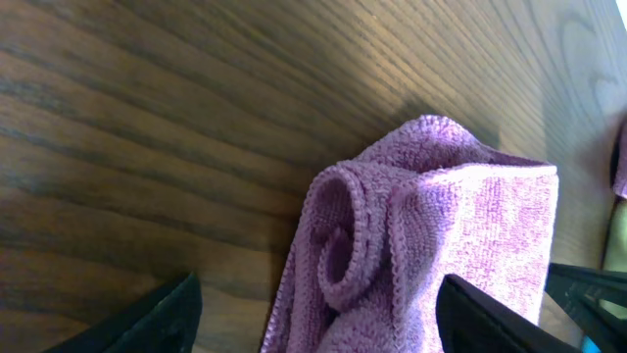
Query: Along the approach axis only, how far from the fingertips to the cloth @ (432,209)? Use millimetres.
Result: The cloth @ (432,209): 22 millimetres.
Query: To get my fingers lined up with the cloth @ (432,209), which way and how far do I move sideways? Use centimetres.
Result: 4.1 centimetres to the right.
